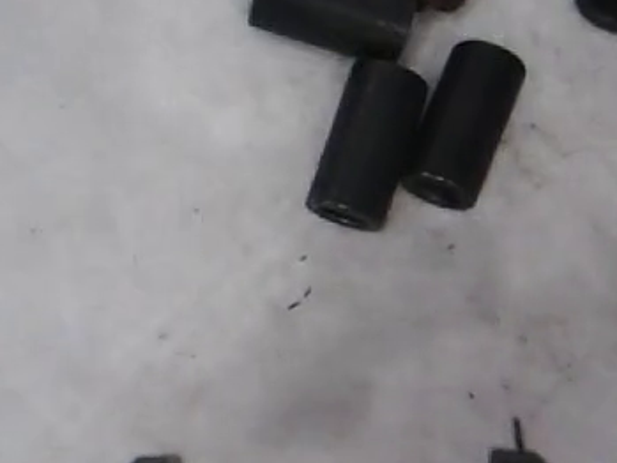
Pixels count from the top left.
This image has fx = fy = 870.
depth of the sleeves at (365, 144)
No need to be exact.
7 in

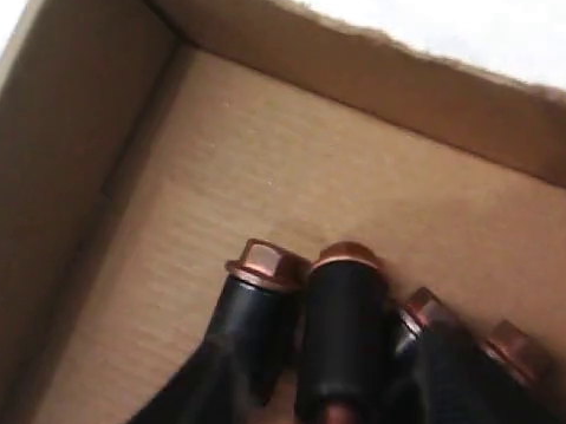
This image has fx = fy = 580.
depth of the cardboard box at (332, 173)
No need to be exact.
6 in

